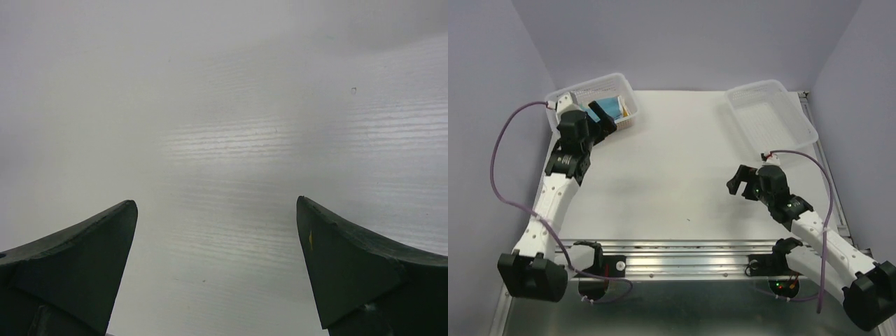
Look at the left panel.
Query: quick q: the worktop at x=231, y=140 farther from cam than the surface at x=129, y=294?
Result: Nope.
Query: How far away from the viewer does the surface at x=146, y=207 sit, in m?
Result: 0.275 m.
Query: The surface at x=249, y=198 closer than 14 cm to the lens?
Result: Nope.
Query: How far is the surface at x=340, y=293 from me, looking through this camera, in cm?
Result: 9.4 cm.
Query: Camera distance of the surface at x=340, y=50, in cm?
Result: 20.6 cm.
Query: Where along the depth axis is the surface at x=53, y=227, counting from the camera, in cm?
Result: 32.8 cm.
